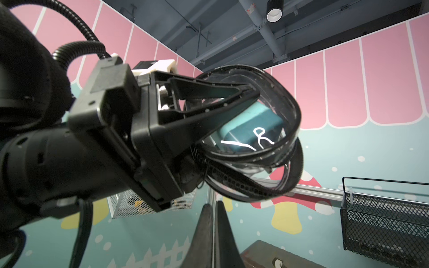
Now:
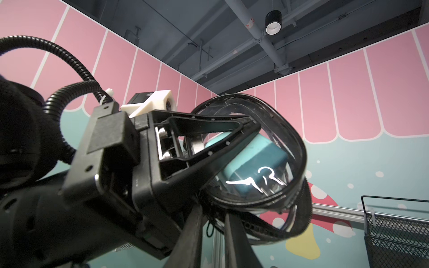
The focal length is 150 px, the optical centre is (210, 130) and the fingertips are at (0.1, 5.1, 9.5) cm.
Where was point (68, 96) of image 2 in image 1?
[75, 52]
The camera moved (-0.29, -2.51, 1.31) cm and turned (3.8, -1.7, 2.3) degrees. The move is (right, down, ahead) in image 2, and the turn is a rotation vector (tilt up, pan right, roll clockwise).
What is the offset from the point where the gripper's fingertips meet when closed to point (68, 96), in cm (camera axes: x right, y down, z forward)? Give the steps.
Same point in image 1: (75, 52)
Lens distortion: small, but non-square pixels can throw off triangulation
Depth by eye ≈ 11.2 cm
Right of the camera ≈ -10.6 cm
Down from the camera ≈ -2.3 cm
From the fingertips = (right, down, depth) - fingertips = (-10.6, -2.3, 11.2) - (0.1, 5.1, 9.5) = (-10.7, -7.4, 1.7) cm
Would closing now pinch that exact spot? no
